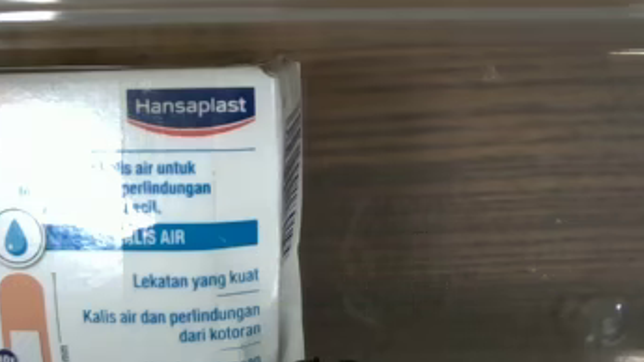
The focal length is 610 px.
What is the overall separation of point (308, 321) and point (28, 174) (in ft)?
0.252

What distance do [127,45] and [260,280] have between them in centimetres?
6.8

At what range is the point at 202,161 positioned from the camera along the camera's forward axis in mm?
70

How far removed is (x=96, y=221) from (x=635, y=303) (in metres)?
0.114

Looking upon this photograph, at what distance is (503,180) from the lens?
4.92 inches

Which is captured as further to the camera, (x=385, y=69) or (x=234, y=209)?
(x=385, y=69)

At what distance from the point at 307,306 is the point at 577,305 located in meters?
0.059

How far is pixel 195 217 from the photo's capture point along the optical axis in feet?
0.235

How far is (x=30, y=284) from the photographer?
0.073 meters

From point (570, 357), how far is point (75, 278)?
108 millimetres

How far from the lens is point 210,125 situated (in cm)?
7.0

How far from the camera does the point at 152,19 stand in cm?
12.0

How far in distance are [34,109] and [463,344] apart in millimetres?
101

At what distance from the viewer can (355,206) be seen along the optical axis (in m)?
0.127

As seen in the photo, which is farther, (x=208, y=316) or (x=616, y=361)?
(x=616, y=361)

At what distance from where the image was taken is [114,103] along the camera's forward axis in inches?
2.74

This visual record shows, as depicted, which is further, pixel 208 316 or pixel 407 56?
pixel 407 56

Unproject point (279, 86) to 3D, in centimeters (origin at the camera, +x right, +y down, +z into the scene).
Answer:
(-0.5, -1.1, 7.2)

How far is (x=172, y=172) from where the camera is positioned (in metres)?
0.071

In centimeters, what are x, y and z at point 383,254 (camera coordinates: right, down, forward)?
(1.3, 1.6, 12.9)

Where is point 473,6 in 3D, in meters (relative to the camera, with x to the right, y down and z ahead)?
(0.030, -0.034, 0.118)
